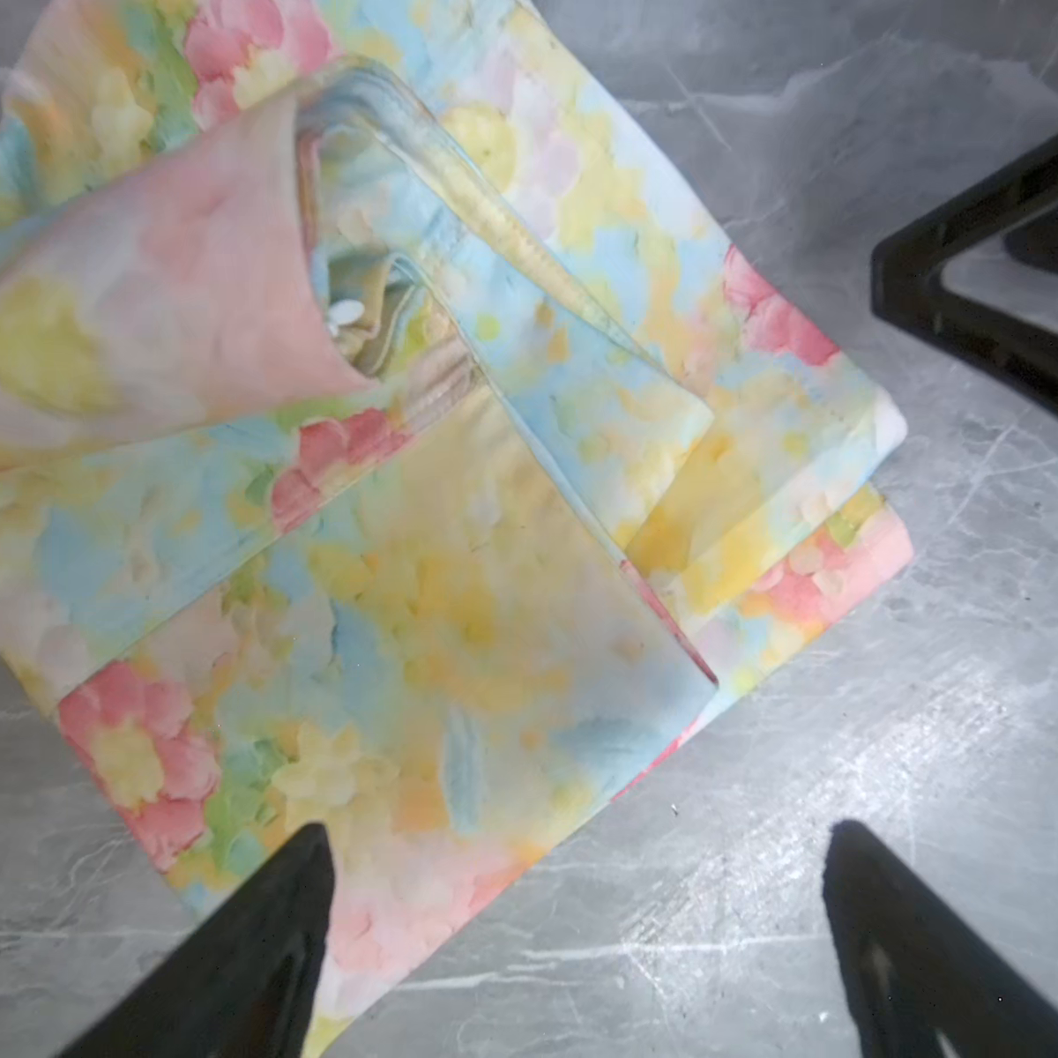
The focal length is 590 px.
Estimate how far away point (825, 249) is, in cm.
17.0
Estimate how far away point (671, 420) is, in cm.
16.0
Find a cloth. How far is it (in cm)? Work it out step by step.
Pixel: (371, 567)
Edge pixels: (8, 88), (638, 773)
Size in the image = sqrt((638 - 8)^2 + (773 - 88)^2) = 931 px
Actual size ≈ 24.7 cm
Depth = focal length * actual size / size in the image = 590 * 24.7 / 931 = 15.7 cm
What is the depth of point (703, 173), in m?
0.171
